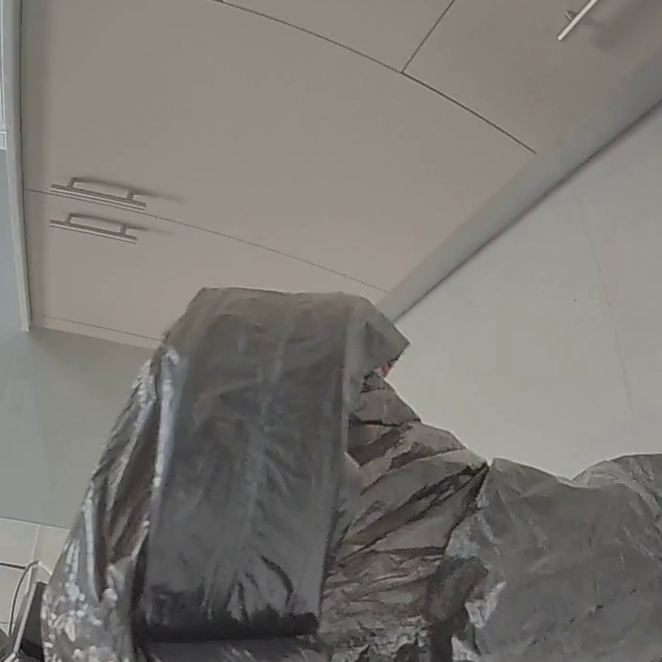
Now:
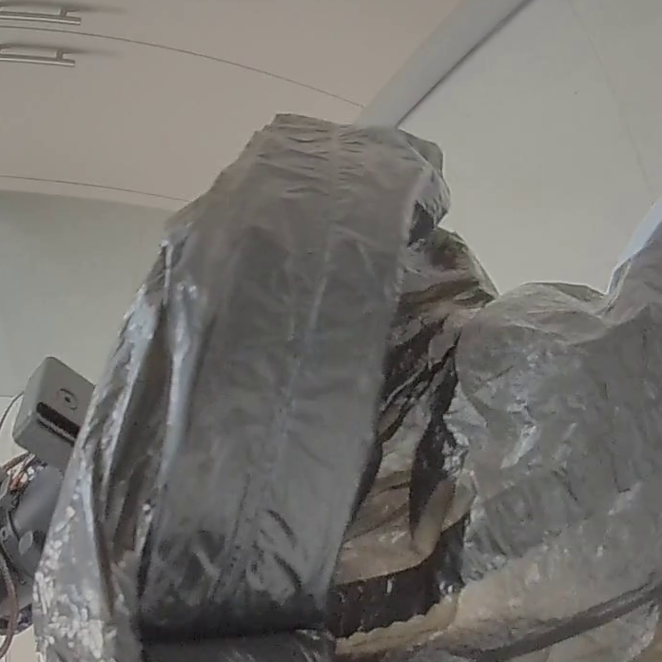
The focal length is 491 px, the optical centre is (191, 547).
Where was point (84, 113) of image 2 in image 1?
[138, 278]
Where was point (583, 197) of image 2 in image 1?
[569, 405]
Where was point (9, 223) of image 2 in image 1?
[62, 362]
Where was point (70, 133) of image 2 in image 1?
[125, 292]
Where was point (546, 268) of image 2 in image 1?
[532, 466]
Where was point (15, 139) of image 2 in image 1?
[75, 291]
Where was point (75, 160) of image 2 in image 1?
[126, 314]
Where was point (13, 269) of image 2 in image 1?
[62, 406]
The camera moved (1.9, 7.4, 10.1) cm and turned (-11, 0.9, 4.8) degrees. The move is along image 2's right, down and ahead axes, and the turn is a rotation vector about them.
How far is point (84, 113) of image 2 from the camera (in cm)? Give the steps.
Match in image 1: (138, 278)
Lens distortion: too large to triangulate
Estimated depth ≈ 66.0 cm
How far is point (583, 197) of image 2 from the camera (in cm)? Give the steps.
Match in image 1: (569, 405)
Lens distortion: too large to triangulate
Estimated depth ≈ 39.2 cm
